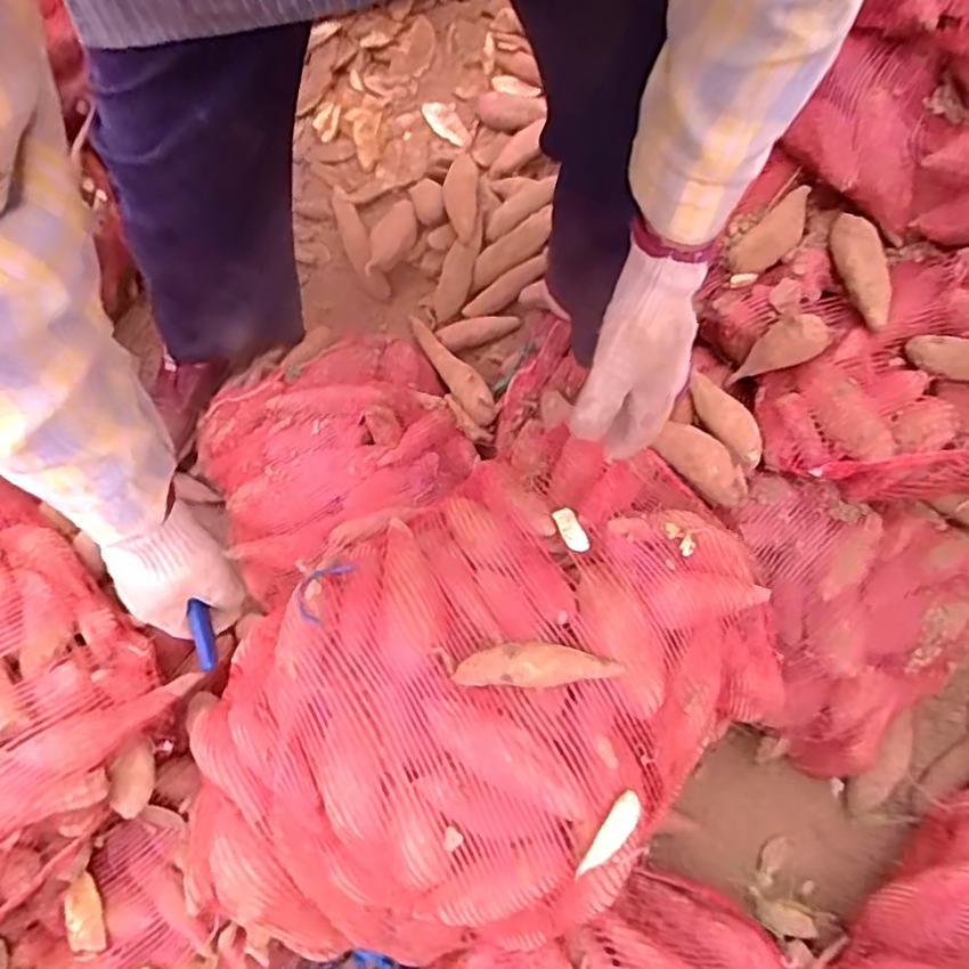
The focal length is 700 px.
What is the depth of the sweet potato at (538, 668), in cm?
62.2
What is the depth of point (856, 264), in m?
0.793
